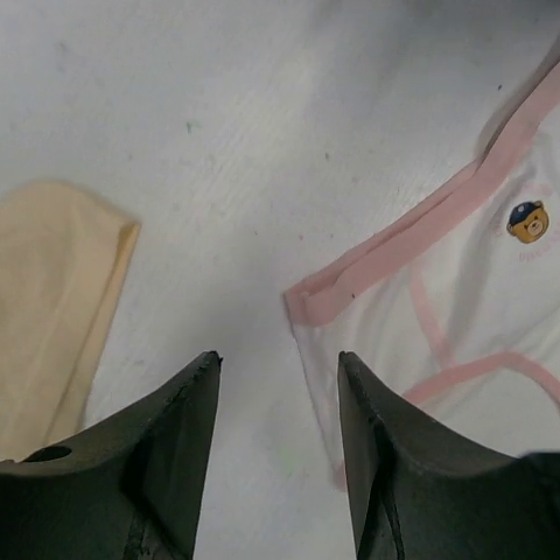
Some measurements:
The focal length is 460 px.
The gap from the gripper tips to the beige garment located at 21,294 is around 13.3cm.
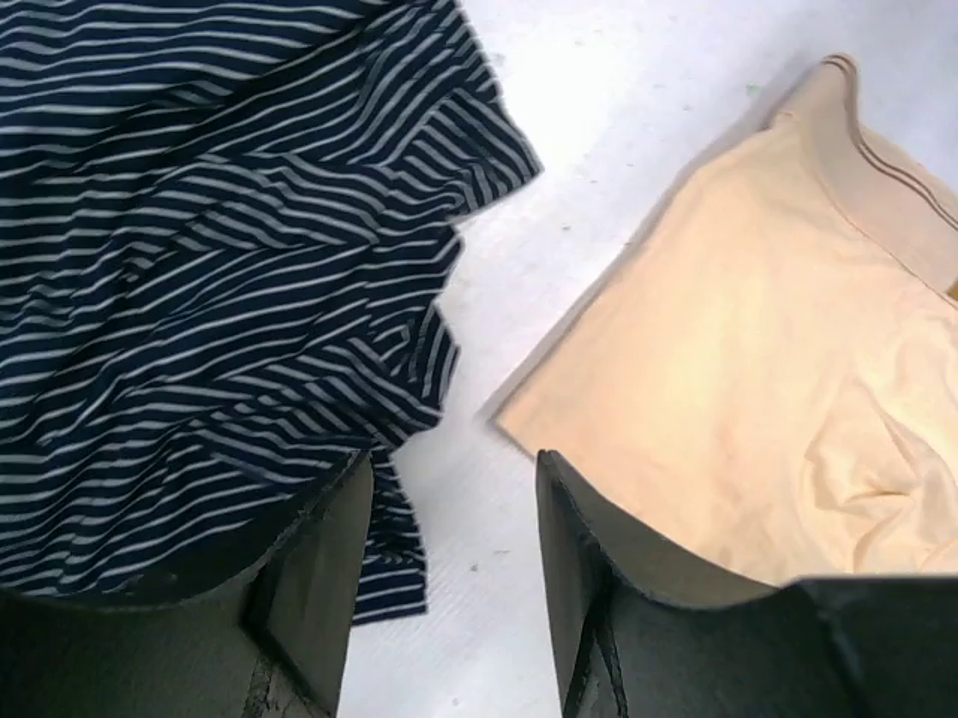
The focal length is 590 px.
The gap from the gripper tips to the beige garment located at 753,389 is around 16.5cm.
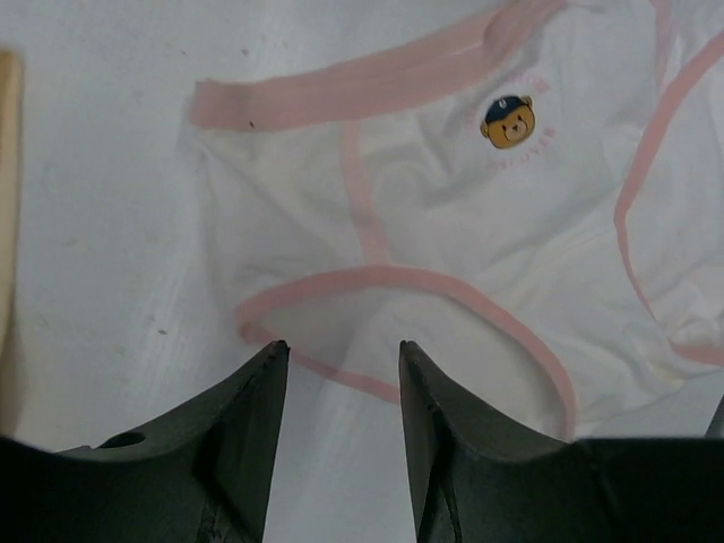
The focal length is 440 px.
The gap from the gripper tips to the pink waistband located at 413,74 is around 11.9cm.
